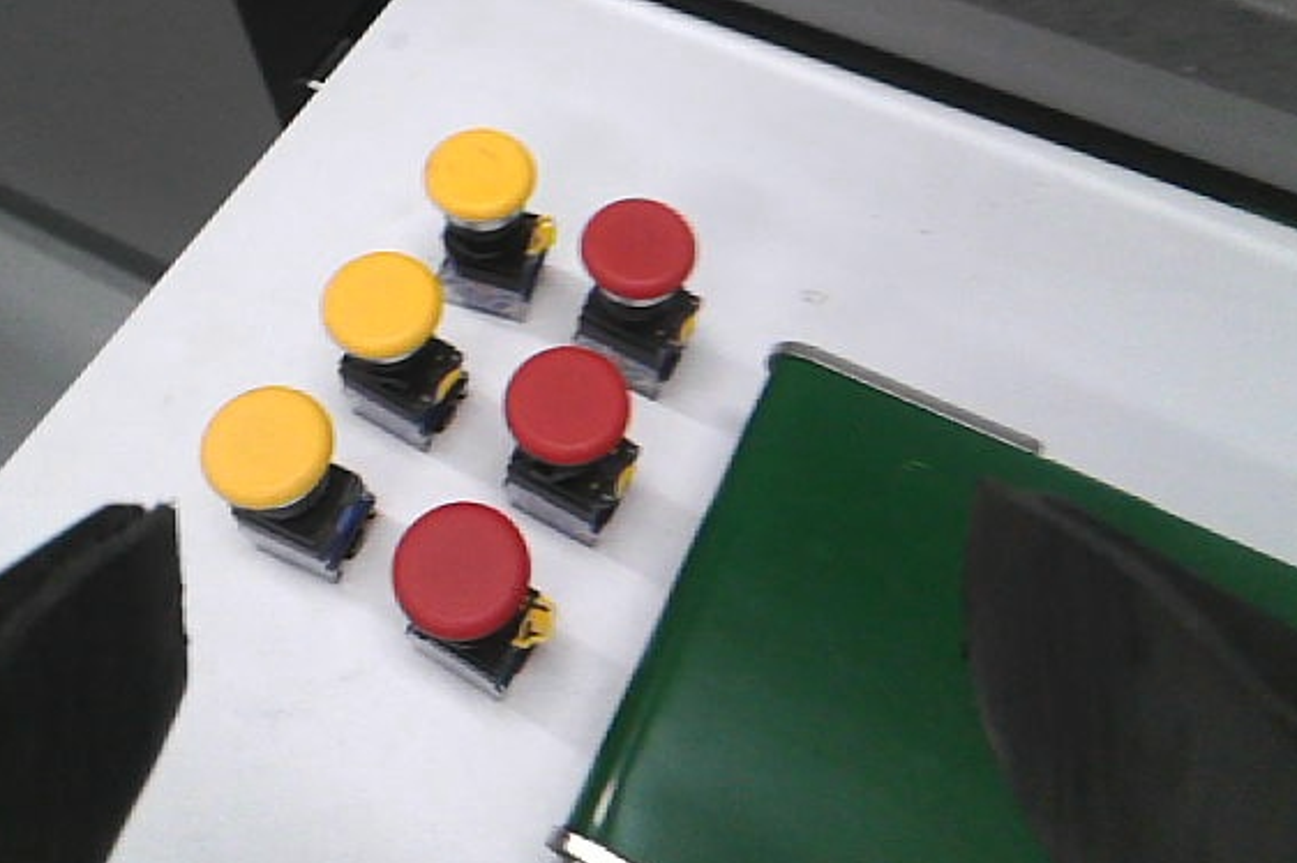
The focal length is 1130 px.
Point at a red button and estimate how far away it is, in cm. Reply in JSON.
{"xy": [460, 571], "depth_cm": 30.5}
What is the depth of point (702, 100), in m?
0.489
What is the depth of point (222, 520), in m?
0.391
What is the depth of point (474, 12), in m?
0.517
